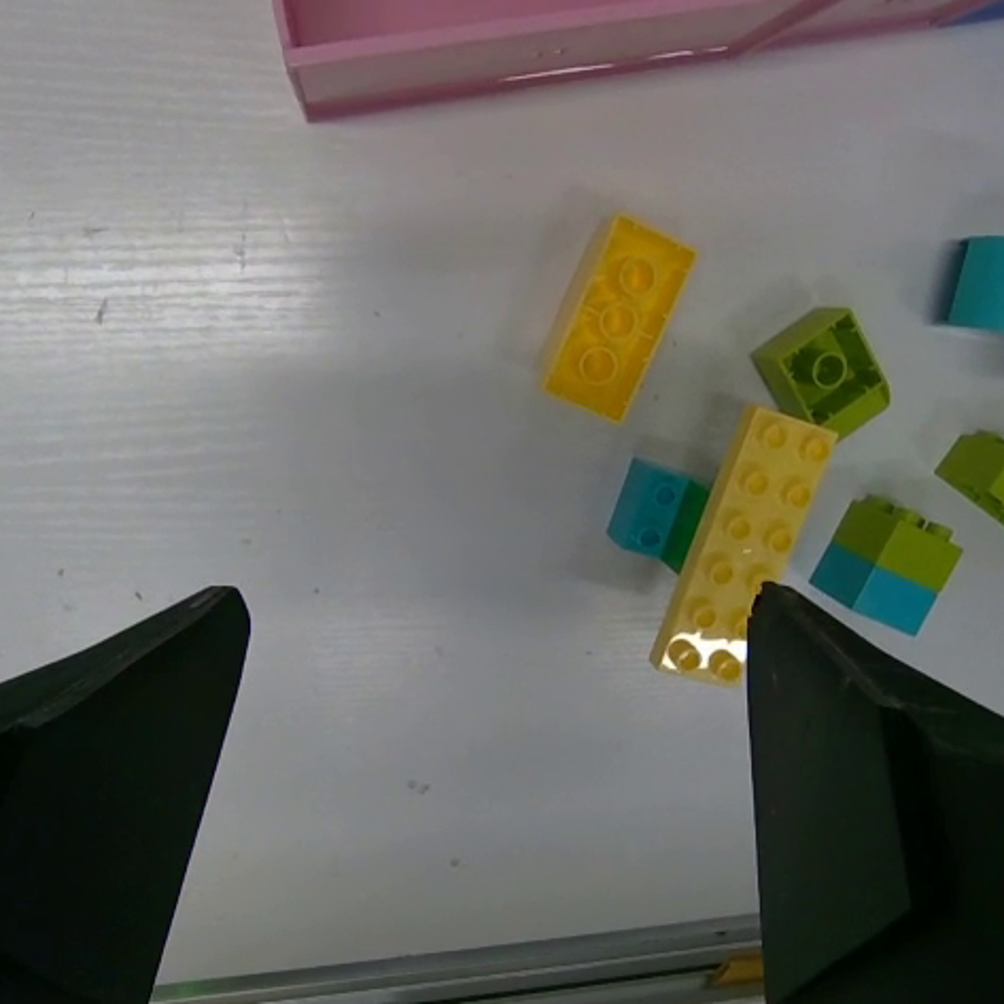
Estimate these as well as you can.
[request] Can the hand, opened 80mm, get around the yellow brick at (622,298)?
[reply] Yes.
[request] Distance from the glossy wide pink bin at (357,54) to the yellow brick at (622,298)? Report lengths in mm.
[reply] Around 114mm, point to point.
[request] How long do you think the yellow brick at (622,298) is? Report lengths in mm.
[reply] 61mm or so.
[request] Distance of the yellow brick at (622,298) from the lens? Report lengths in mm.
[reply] 276mm.
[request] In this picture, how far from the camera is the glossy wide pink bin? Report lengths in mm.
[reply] Looks like 200mm.
